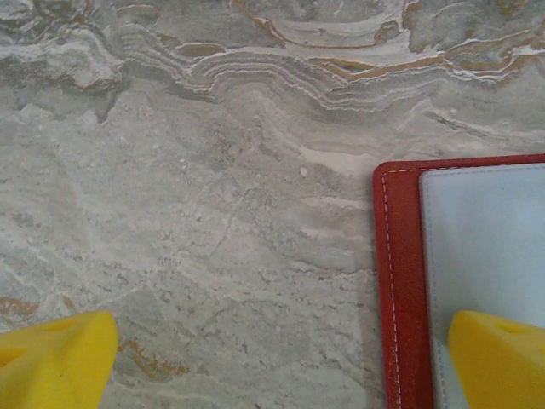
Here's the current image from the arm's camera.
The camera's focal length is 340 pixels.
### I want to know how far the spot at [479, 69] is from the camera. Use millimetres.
Close to 111 mm.

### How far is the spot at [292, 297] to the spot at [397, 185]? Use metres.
approx 0.05 m

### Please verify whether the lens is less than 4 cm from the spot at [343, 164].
no

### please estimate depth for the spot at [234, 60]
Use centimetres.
The depth is 12 cm.

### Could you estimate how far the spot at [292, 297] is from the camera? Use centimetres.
Its depth is about 11 cm.

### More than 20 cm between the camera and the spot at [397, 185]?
no

